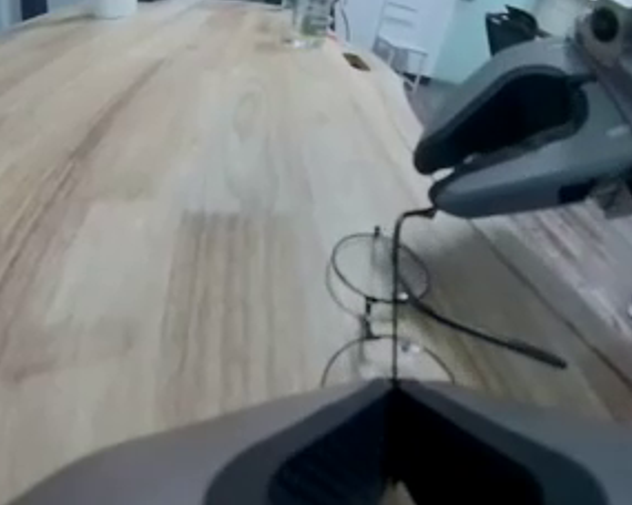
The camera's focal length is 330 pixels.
how much further is the spot at pixel (284, 118) than the spot at pixel (386, 402) from the cam
1) 9.3 centimetres
2) 19.5 centimetres
3) 2.1 centimetres
4) 4.4 centimetres
=> 2
What depth does the camera see the spot at pixel (327, 231) at?
1) 19.6 centimetres
2) 12.4 centimetres
3) 30.8 centimetres
4) 7.9 centimetres
=> 1
what's the real distance the spot at pixel (426, 246) to the spot at pixel (386, 402)
1) 33.3 centimetres
2) 11.4 centimetres
3) 56.9 centimetres
4) 19.5 centimetres
=> 2
What is the distance between the spot at pixel (147, 200) and the spot at pixel (362, 5), measured point to point?
1) 344.9 centimetres
2) 524.7 centimetres
=> 1
The spot at pixel (147, 200) is how far from the camera?
1) 9.9 centimetres
2) 19.5 centimetres
3) 13.9 centimetres
4) 7.0 centimetres
=> 2
Between the spot at pixel (398, 14) and the spot at pixel (426, 246), which is at greater depth?
1) the spot at pixel (426, 246)
2) the spot at pixel (398, 14)
=> 2
